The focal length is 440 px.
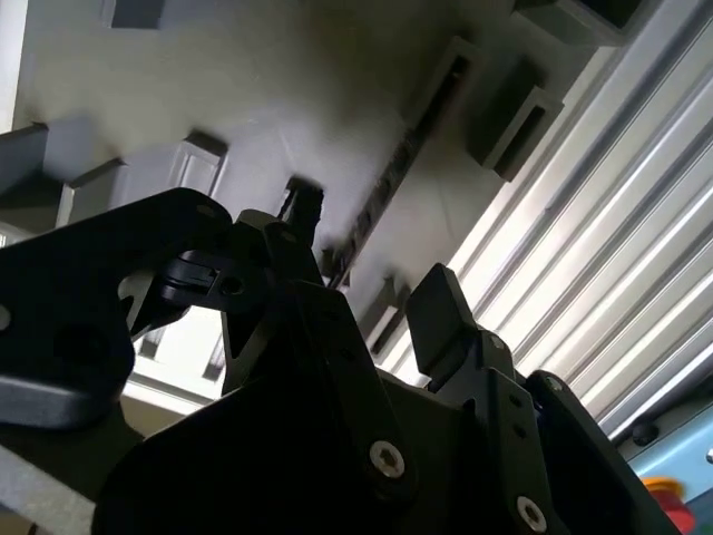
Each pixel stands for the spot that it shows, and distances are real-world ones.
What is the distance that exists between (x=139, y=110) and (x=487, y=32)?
147 millimetres

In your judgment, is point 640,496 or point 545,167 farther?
point 545,167

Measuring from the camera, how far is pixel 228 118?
187 millimetres

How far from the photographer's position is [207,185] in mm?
196

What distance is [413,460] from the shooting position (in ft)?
0.217

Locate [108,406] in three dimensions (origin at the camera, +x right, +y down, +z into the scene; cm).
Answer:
(-3.5, 2.0, 6.1)

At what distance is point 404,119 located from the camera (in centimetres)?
18.8

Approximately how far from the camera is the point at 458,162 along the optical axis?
0.197 metres

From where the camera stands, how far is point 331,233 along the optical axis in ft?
0.698

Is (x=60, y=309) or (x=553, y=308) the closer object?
(x=60, y=309)

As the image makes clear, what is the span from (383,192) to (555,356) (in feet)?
0.502

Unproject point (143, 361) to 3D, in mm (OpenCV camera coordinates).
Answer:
(-126, 56, 260)

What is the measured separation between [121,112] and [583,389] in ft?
0.966

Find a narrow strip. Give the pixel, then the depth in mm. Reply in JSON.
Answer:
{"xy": [384, 191], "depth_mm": 193}

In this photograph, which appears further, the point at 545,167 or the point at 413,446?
the point at 545,167

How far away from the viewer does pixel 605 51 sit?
0.602 feet

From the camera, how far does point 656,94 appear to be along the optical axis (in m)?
0.192

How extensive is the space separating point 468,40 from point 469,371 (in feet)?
0.438
